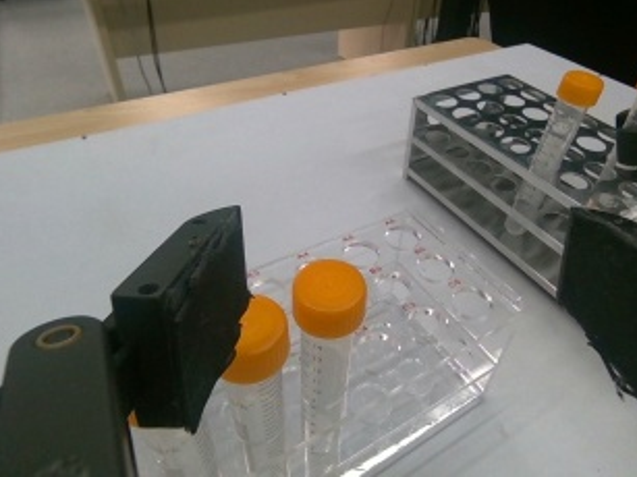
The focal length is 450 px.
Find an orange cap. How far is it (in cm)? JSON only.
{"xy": [328, 285], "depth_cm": 12.5}
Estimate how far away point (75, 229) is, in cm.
31.2
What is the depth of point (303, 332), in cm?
13.0
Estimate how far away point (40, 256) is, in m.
0.29
